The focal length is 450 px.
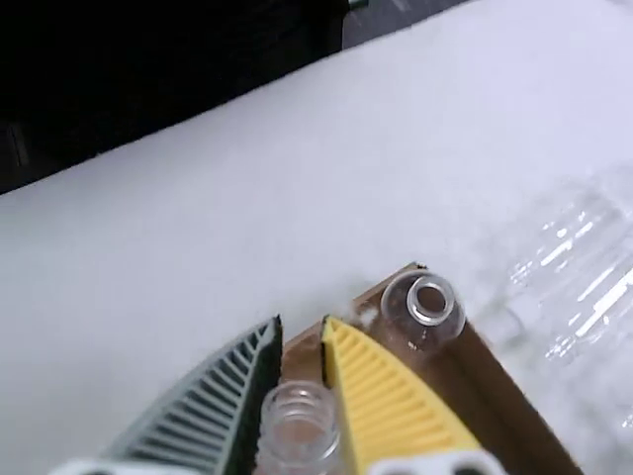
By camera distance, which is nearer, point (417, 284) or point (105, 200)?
point (417, 284)

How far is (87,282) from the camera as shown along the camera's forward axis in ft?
1.012

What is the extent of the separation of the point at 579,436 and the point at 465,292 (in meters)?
0.106

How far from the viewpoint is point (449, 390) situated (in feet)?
0.917

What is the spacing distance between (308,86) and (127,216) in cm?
17.4

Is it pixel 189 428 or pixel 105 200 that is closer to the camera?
pixel 189 428

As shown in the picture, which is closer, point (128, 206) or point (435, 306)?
point (435, 306)

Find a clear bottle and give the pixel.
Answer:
[298, 435]

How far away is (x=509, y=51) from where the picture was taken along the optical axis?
0.375 m

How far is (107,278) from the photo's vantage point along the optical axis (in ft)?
1.015

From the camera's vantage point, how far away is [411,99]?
0.359 metres

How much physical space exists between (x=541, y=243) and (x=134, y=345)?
11.22 inches

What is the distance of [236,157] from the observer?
0.342 metres

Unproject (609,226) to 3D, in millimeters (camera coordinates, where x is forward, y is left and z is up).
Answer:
(319, -208, 8)

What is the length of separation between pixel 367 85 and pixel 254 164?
114 mm

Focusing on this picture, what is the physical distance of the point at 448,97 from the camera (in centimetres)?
35.9

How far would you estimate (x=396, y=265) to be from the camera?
0.309 meters

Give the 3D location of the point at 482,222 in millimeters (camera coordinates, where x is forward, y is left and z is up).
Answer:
(320, -119, 11)
